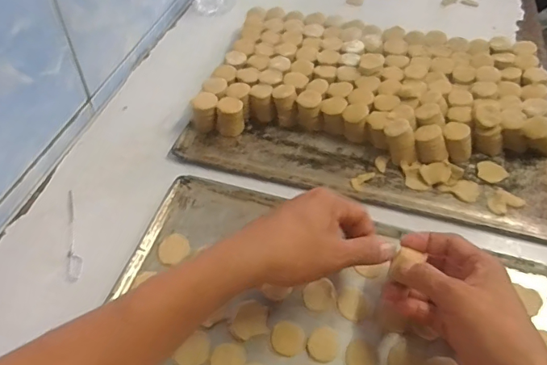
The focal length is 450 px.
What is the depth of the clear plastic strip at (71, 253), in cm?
47.1
